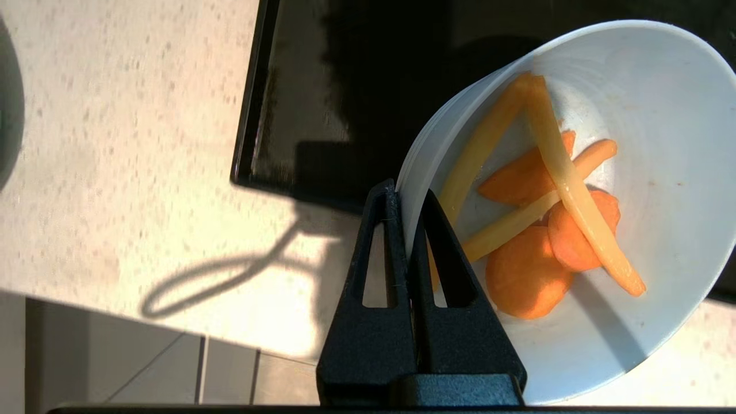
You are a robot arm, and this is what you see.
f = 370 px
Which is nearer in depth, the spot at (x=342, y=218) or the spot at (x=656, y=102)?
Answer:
spot at (x=656, y=102)
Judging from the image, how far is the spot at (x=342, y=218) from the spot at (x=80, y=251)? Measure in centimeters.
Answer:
18.2
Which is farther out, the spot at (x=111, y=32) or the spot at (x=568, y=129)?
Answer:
spot at (x=111, y=32)
